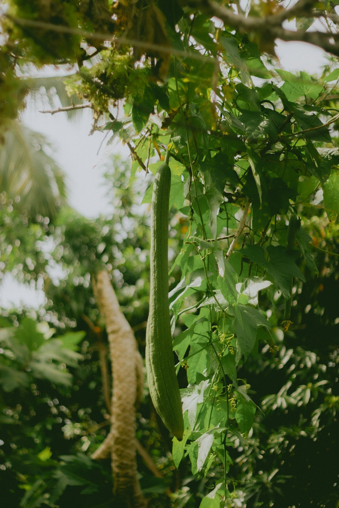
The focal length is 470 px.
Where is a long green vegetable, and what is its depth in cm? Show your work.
Position in the image: (162, 316)
Endpoints: (158, 169), (180, 440)
Size in pixels = sqrt((180 - 158)^2 + (440 - 169)^2) = 272 px
Real size: about 49.2 cm
Depth = focal length * real size / size in pixels = 470 * 49.2 / 272 = 85.0 cm
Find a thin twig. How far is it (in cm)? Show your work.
Position in the image: (103, 37)
Endpoints: (4, 16), (207, 58)
Size in pixels = sqrt((207 - 4)^2 + (58 - 16)^2) = 207 px
Real size: about 27.9 cm
Depth = focal length * real size / size in pixels = 470 * 27.9 / 207 = 63.3 cm
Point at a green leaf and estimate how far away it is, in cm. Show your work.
Position in the image: (276, 264)
Endpoints: (247, 245), (304, 281)
Size in pixels = sqrt((304 - 247)^2 + (281 - 245)^2) = 67 px
Real size: about 13.1 cm
Depth = focal length * real size / size in pixels = 470 * 13.1 / 67 = 91.9 cm
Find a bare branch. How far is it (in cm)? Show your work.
Position in the image: (239, 228)
Endpoints: (226, 258), (249, 200)
Size in pixels = sqrt((249 - 226)^2 + (258 - 200)^2) = 62 px
Real size: about 12.5 cm
Depth = focal length * real size / size in pixels = 470 * 12.5 / 62 = 94.8 cm
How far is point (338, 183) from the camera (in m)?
1.006
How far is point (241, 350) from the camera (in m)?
0.810
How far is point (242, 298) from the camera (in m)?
0.880
